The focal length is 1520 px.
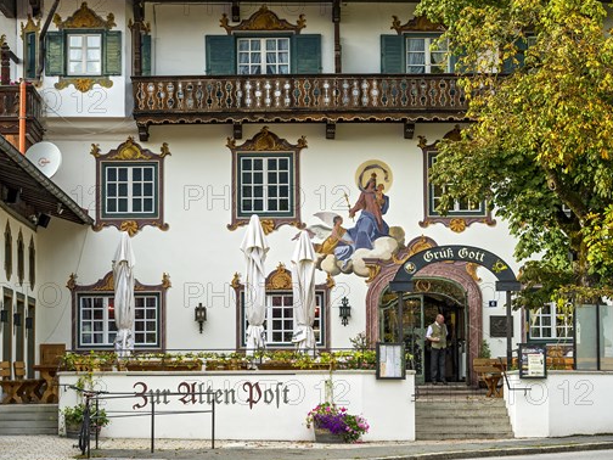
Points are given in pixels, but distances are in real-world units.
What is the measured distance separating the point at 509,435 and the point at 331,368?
367 centimetres

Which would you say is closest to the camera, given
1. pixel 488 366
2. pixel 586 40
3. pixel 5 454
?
pixel 5 454

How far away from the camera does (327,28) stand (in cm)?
3653

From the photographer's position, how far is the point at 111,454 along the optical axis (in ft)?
75.7

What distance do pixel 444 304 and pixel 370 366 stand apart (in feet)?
30.0

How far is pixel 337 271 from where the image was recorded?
116ft

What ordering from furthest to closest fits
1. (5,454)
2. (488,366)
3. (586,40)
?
1. (488,366)
2. (586,40)
3. (5,454)

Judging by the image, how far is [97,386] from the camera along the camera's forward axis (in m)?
27.1

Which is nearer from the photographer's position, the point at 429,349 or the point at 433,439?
the point at 433,439

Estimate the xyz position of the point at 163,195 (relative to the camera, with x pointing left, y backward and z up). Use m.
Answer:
(3.36, -35.80, 0.82)

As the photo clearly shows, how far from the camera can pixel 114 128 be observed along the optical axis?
117 ft

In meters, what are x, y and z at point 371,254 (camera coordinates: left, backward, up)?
(-1.52, -35.57, -0.58)

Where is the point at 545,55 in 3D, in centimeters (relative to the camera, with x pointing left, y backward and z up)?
(-437, -2786, 319)

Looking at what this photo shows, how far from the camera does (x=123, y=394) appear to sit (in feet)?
85.5

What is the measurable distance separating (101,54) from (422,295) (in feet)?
31.1

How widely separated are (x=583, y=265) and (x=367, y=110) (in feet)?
24.2

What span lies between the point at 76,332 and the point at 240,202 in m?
4.89

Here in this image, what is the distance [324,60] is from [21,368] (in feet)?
35.5

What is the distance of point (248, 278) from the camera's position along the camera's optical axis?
29341 mm

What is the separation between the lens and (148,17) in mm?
36274

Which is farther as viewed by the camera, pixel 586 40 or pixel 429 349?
pixel 429 349

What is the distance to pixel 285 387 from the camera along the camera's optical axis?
2701 centimetres
